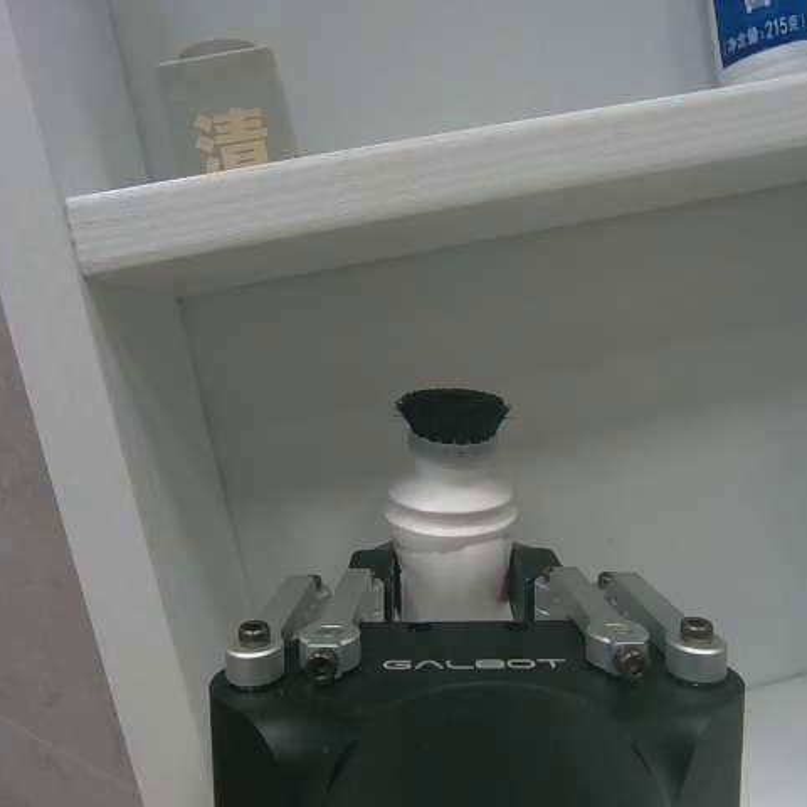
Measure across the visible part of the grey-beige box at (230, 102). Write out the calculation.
True size ≈ 3.2 cm
Opposite edges: (166, 114), (283, 94)
Apparent size = √((283 − 166)² + (114 − 94)²) = 119 px
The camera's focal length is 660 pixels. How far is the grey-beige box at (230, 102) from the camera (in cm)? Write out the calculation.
Distance from the camera = focal length × true size / apparent size = 660 × 3.2 / 119 = 17.7 cm
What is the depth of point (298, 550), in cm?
24.3
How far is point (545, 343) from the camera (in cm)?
24.5
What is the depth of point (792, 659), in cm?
27.3
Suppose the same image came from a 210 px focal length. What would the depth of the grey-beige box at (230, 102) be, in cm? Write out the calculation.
Distance from the camera = focal length × true size / apparent size = 210 × 3.2 / 119 = 5.6 cm
